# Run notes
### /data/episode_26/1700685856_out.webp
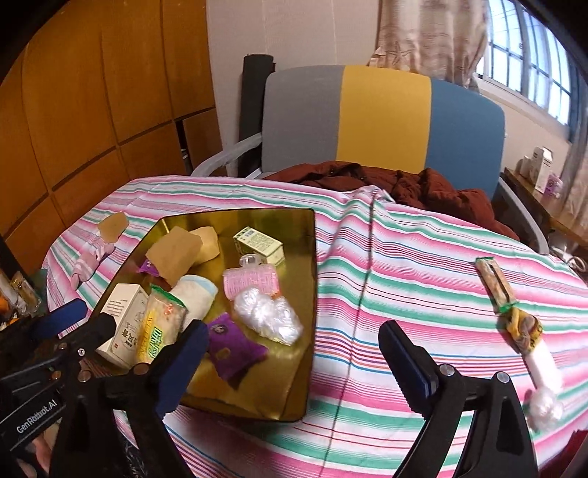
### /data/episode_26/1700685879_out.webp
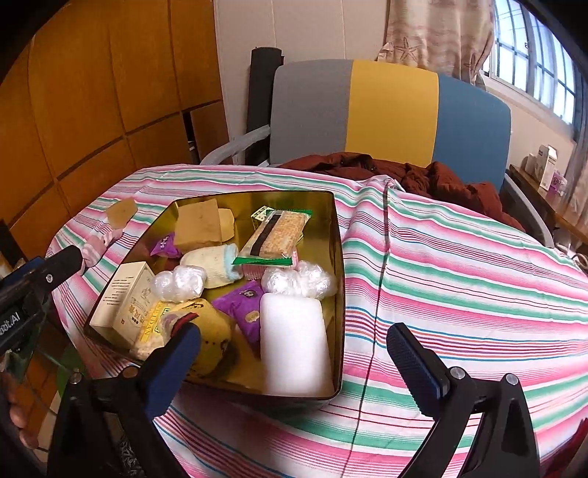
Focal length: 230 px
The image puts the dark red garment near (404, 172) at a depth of 65 centimeters.
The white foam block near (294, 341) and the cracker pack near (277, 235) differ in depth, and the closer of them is the white foam block.
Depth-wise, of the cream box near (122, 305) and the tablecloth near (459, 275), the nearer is the cream box.
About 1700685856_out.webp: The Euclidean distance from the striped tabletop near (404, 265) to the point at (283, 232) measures 19 centimeters.
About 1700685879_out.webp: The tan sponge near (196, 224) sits 27 centimeters from the camera.
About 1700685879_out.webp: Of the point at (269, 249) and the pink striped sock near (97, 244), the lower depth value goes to the point at (269, 249).
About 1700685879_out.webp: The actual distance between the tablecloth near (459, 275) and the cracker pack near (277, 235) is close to 26 centimeters.
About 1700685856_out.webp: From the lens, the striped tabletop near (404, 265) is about 30 centimeters away.
